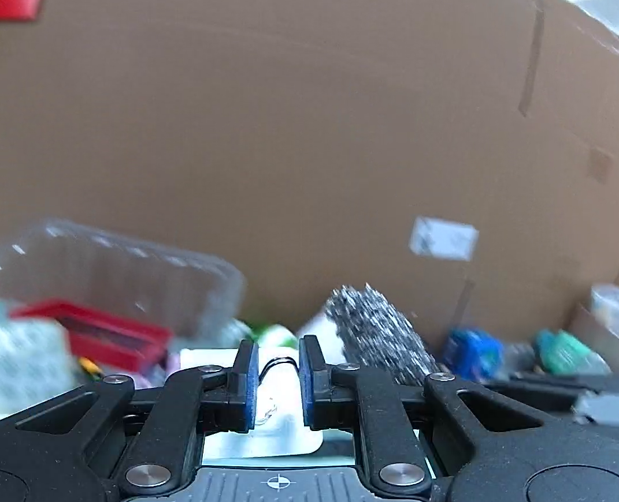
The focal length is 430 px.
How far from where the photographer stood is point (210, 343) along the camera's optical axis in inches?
17.96

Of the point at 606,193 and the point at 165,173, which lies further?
the point at 606,193

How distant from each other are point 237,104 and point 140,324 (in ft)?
0.81

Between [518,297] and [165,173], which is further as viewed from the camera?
[518,297]

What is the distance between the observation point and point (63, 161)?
0.40 metres

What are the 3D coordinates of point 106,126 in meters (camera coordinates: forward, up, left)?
(0.394, 0.128, 0.205)

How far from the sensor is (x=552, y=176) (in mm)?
499

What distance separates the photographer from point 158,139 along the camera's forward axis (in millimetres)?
408

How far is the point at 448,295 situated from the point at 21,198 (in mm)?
528

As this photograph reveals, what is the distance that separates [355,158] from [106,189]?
0.27m

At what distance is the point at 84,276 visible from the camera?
1.341 ft

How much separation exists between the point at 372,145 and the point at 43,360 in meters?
0.37

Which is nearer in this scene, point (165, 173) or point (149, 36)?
point (149, 36)

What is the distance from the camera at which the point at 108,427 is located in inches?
2.94

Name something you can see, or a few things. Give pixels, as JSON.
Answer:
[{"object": "clear blister pack", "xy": [274, 423]}]

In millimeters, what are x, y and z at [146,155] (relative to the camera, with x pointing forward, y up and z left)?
(412, 98, 165)

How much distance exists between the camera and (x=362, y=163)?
45.2 centimetres

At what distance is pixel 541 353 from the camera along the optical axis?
0.56 m
